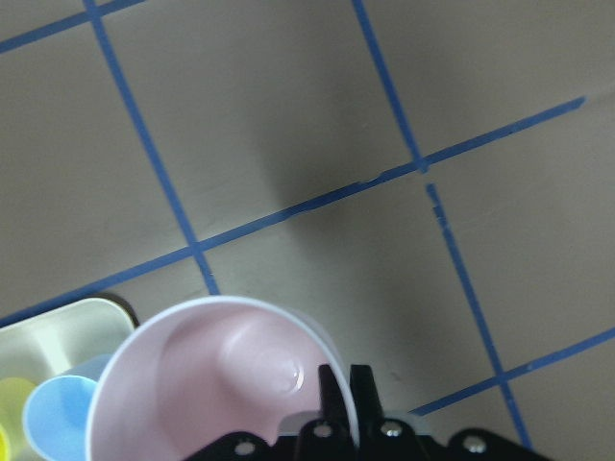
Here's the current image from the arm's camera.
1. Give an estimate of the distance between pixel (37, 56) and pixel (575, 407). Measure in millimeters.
approximately 621 millimeters
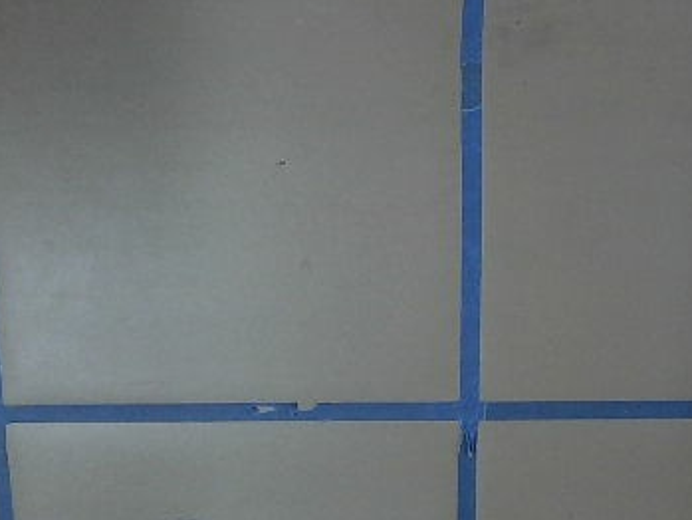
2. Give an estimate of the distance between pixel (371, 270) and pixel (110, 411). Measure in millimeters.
approximately 155 millimeters
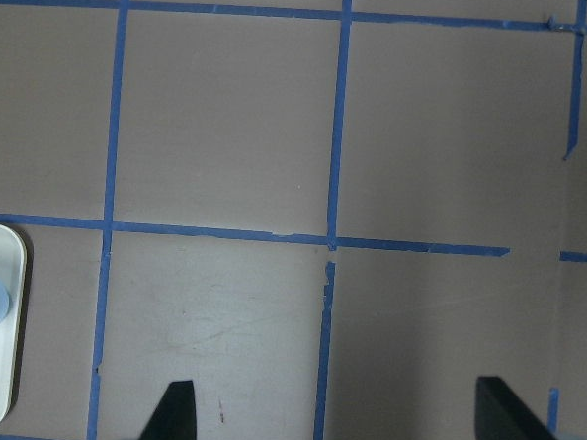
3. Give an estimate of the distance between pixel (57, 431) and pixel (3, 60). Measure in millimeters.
approximately 409 millimeters
